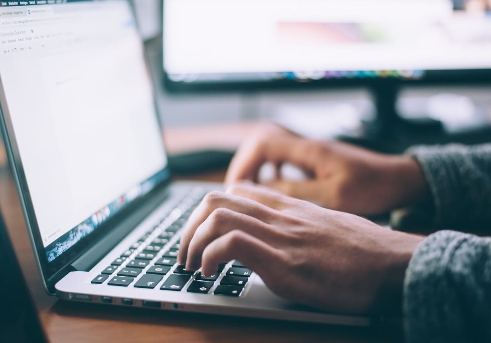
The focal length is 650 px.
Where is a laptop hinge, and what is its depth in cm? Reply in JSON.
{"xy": [117, 234], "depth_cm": 51.8}
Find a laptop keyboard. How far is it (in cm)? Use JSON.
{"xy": [163, 263], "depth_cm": 46.4}
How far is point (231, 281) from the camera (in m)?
0.439
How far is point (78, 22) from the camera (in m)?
0.530
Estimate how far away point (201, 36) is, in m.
0.758
